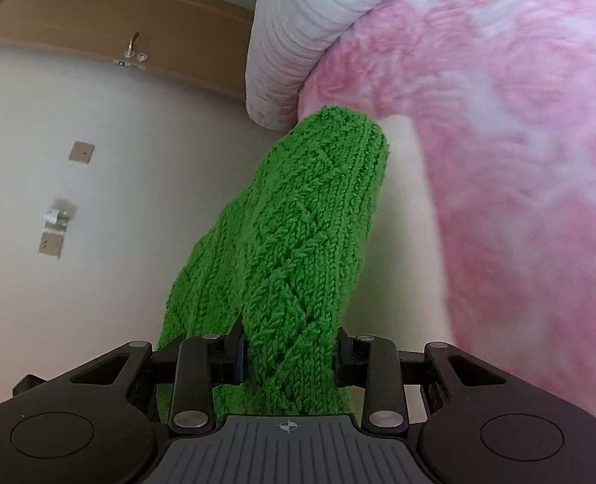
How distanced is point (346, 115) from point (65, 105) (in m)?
1.397

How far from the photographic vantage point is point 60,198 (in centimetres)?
98.3

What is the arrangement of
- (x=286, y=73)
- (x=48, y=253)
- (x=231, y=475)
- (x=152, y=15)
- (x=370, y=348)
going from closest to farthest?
(x=231, y=475) → (x=370, y=348) → (x=286, y=73) → (x=48, y=253) → (x=152, y=15)

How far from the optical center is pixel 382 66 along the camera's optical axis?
36.4cm

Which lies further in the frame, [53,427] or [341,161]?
[341,161]

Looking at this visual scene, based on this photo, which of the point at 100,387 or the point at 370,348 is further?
the point at 370,348

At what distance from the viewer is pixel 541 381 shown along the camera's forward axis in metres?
0.160

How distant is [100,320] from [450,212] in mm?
1130

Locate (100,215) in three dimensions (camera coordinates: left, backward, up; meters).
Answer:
(0.716, -1.058, 0.102)

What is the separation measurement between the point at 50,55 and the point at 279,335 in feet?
5.407

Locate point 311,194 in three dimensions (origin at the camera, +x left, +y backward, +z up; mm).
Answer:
(-5, -129, 19)

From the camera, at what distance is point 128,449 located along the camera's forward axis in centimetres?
4.4

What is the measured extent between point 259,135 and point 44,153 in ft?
3.091

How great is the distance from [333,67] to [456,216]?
0.321 meters

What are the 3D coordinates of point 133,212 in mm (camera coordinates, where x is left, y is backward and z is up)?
(609, -1128, 111)

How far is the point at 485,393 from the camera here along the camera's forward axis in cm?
6.1

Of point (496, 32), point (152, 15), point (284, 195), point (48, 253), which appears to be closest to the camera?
point (284, 195)

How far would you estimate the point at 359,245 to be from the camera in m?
0.128

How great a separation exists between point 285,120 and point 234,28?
1318mm

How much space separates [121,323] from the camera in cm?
102.2

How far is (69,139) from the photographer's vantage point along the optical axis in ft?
3.380

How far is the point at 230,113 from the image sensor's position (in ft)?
4.628

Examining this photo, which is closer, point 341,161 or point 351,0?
point 341,161
